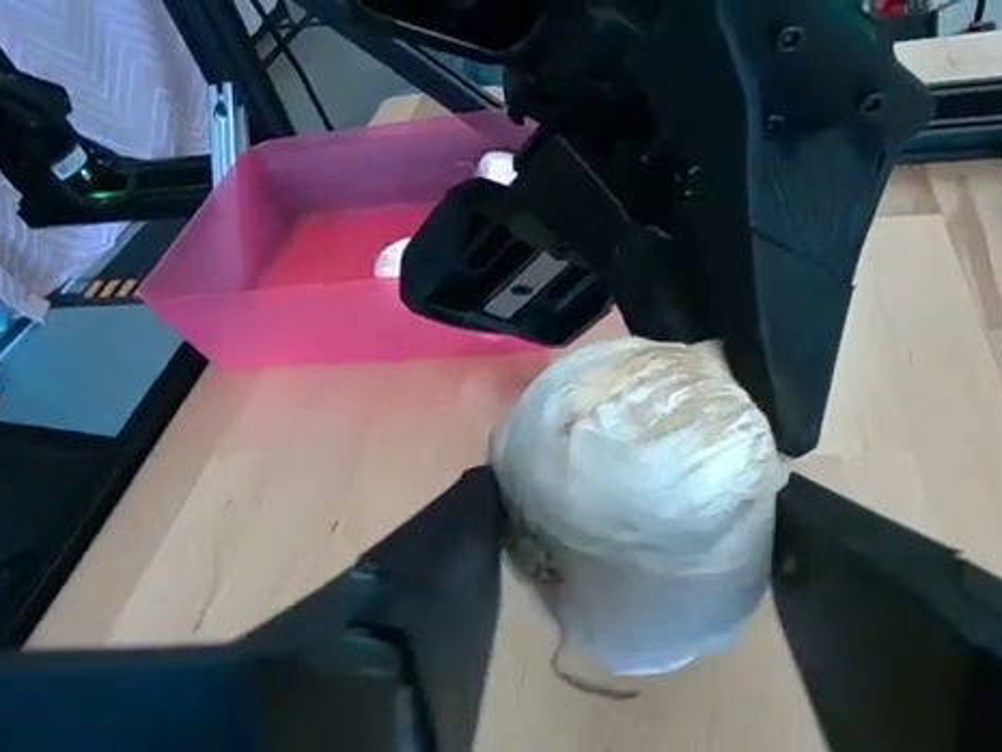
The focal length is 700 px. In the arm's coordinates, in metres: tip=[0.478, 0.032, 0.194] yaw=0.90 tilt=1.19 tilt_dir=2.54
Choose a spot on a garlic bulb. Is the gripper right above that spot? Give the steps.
Garlic bulb: pixel (634, 460)
Spot straight below the gripper: (631, 504)
Offset right in the image ≈ 0.002 m
Offset up in the image ≈ -0.002 m
Image right, in the arm's axes = (cos(yaw), sin(yaw)) = (cos(0.90), sin(0.90)) = (0.622, 0.783)
Image up, in the arm's axes = (-sin(yaw), cos(yaw)) = (-0.783, 0.622)
Move = offset right × image right + offset up × image up = 0.002 × (0.622, 0.783) + (-0.002) × (-0.783, 0.622) = (0.003, 0.000) m
Target = tip + move = (0.478, 0.032) + (0.003, 0.000) = (0.481, 0.032) m
Distance to move = √(0.003² + 0.000²) = 0.003 m
Lined up (within 0.02 m)? 0.003 < 0.02, so yes
